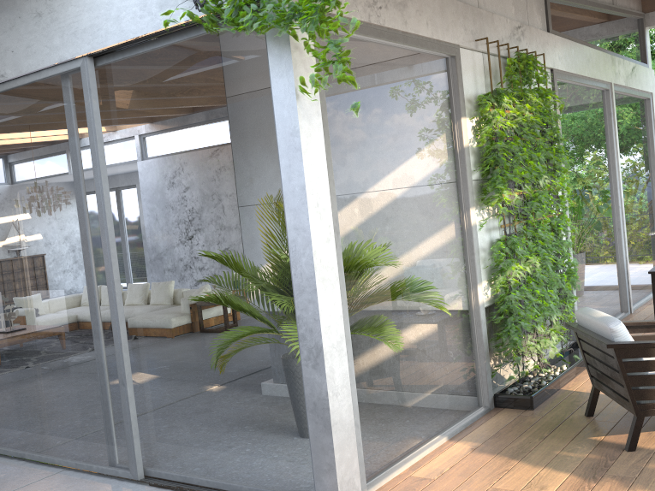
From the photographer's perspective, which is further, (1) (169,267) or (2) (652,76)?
(2) (652,76)

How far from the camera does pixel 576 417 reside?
5.18 meters

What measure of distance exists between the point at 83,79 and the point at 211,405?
219 centimetres

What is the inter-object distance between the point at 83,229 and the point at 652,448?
3753mm

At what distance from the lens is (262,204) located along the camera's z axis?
4159 mm

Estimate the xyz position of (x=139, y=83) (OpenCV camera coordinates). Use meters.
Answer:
(-1.15, -0.99, 4.62)

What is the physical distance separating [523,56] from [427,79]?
1.31m

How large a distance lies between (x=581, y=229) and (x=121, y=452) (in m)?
4.96

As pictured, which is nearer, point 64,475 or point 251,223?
point 251,223

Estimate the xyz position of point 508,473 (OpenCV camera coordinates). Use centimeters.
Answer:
(102, 129, 430)

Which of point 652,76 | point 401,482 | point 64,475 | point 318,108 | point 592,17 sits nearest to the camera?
point 318,108

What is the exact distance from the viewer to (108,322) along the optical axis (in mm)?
4900

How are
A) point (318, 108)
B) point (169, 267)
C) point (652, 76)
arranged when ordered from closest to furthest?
1. point (318, 108)
2. point (169, 267)
3. point (652, 76)

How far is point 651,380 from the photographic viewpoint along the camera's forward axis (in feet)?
14.5

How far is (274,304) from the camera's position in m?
4.18

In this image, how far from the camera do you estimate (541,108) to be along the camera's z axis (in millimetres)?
6383

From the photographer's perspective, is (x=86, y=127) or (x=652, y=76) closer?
(x=86, y=127)

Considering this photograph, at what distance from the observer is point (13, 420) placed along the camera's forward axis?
5673 millimetres

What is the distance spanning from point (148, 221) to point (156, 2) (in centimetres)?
131

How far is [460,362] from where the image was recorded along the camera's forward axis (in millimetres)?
5277

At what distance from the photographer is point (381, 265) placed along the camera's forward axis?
14.8 ft

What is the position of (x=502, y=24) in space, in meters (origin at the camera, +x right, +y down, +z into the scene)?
(1.40, -1.77, 6.09)

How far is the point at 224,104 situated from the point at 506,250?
7.95ft
